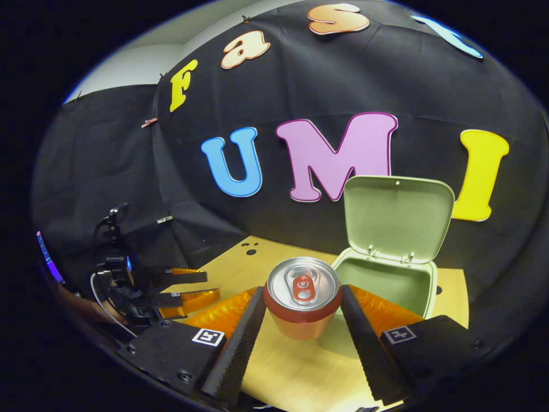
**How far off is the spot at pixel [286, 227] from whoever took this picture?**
0.798 meters.

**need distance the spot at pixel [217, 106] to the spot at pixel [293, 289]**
0.749 meters.

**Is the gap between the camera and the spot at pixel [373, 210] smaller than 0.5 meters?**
Yes.

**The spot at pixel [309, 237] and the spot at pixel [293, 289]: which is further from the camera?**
The spot at pixel [309, 237].

